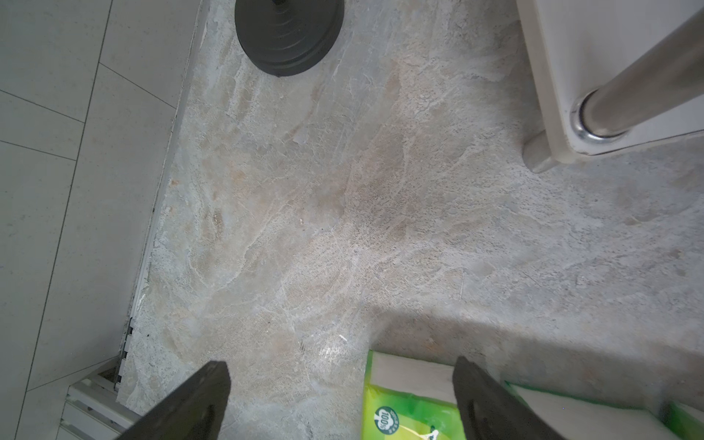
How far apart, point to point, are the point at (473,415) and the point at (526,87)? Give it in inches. 9 inches
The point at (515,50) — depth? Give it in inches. 8 inches
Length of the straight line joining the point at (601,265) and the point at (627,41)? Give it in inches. 6 inches
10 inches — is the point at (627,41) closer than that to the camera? Yep
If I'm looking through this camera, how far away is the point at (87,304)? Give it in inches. 11 inches
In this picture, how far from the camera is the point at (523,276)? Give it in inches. 8 inches
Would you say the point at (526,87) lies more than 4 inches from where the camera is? Yep
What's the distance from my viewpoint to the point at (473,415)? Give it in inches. 3 inches
